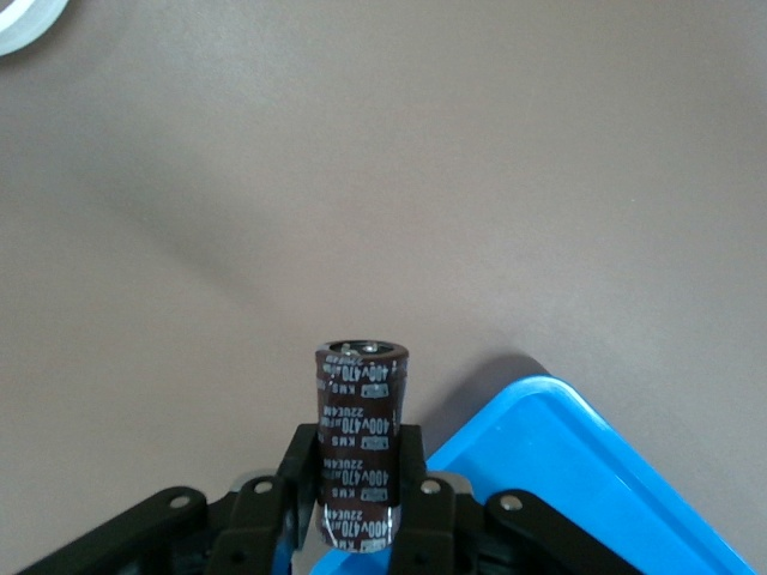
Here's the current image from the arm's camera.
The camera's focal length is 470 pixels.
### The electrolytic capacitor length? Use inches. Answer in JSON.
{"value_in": 2.6}

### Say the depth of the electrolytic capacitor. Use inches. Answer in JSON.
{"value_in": 5.6}

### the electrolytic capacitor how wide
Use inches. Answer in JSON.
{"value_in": 1.0}

